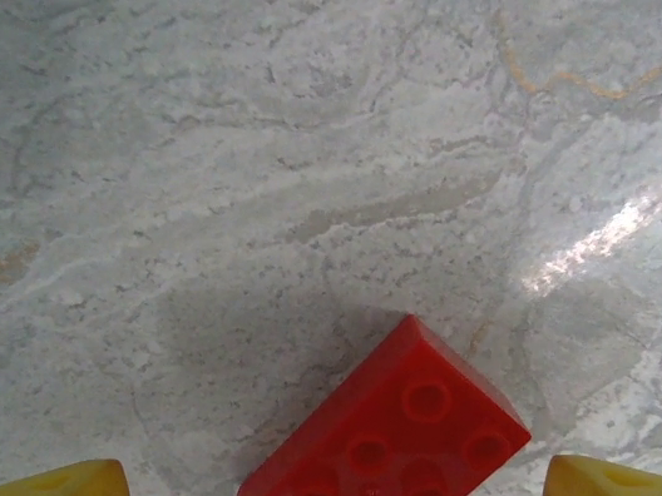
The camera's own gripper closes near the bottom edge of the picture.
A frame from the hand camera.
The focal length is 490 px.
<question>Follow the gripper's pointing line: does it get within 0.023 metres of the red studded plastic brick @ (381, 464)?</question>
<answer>yes</answer>
